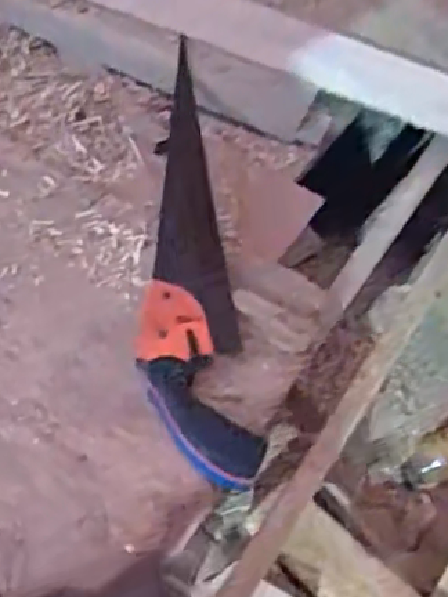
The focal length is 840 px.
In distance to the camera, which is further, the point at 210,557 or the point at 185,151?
the point at 185,151

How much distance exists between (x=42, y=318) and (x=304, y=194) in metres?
0.32

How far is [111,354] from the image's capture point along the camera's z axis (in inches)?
25.48

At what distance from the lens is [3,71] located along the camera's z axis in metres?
0.87

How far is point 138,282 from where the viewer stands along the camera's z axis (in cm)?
69.8

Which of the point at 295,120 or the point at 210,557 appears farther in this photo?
the point at 295,120

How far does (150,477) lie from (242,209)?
31.2 cm

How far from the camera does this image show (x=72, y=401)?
626mm

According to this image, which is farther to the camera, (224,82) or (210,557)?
(224,82)

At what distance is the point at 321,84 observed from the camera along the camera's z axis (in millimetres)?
934

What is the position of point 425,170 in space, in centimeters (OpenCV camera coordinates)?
(21.0, -13.6, 94.8)

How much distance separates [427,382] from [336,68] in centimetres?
53.8

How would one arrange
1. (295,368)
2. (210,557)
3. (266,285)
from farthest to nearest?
(266,285) → (295,368) → (210,557)

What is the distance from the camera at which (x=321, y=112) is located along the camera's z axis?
89.3cm

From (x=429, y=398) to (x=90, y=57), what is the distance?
2.329 ft

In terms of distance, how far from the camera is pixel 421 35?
1.08m

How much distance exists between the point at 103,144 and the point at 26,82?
118 mm

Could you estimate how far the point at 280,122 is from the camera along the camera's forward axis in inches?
34.62

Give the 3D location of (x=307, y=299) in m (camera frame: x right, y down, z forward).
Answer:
(0.067, 0.001, 0.724)

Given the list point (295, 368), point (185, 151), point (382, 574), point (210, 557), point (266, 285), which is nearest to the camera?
point (210, 557)

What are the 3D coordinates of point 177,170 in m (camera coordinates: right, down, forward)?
(-0.047, -0.125, 0.828)

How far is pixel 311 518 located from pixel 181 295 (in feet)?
1.41

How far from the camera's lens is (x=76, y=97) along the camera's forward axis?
0.86 meters
